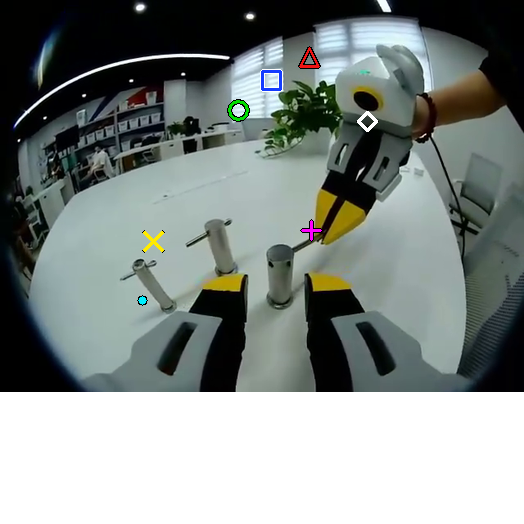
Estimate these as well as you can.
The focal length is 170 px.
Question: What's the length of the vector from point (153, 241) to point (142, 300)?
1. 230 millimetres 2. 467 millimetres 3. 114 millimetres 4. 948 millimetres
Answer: 3.

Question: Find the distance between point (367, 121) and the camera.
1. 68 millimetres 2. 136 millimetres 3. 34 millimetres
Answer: 2.

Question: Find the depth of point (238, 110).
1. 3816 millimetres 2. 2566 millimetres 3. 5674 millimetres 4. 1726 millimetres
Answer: 1.

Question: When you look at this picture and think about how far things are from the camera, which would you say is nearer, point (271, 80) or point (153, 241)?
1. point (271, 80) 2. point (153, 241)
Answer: 2.

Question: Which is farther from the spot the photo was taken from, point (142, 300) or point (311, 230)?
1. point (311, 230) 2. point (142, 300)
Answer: 1.

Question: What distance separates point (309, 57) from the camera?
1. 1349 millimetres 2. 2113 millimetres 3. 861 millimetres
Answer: 2.

